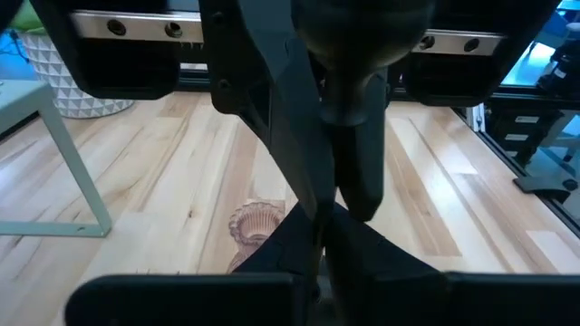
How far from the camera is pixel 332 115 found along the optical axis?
0.083 meters

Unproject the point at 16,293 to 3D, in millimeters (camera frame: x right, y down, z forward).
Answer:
(-227, 106, 241)

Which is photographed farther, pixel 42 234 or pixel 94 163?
pixel 94 163

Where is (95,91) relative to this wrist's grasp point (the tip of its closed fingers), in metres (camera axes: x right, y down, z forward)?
(-0.087, -0.048, 0.005)

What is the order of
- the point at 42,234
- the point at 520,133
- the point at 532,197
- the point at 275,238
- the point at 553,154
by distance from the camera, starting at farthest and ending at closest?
the point at 553,154 → the point at 520,133 → the point at 532,197 → the point at 42,234 → the point at 275,238

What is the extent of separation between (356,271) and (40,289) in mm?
299

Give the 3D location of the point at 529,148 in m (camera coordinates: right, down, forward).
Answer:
(0.524, -0.039, 0.639)

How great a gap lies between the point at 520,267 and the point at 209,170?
358mm

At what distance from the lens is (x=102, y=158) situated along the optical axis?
395 mm

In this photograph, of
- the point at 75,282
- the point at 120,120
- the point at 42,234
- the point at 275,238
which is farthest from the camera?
the point at 120,120

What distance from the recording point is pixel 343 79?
7.5cm

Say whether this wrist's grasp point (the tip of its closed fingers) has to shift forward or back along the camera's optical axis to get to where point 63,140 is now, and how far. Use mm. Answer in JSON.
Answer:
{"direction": "forward", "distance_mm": 118}

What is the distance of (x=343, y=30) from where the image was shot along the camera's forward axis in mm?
63

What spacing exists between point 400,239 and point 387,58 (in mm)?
273

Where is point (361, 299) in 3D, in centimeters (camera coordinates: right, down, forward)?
(1.5, 2.9, 6.4)

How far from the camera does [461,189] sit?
14.81 inches

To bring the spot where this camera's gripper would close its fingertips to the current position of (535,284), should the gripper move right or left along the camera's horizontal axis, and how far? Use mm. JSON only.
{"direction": "right", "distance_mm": 19}

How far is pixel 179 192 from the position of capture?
1.141 ft

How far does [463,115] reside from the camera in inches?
21.63

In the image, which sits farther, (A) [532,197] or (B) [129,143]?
(B) [129,143]

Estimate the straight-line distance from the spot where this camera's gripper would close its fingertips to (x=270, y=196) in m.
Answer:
0.243

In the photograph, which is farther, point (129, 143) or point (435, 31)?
point (129, 143)

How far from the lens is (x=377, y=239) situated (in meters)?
0.074

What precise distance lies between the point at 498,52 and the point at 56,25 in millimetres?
158

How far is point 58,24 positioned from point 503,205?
435 mm

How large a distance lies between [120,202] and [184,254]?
0.375 ft

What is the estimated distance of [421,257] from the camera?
0.288m
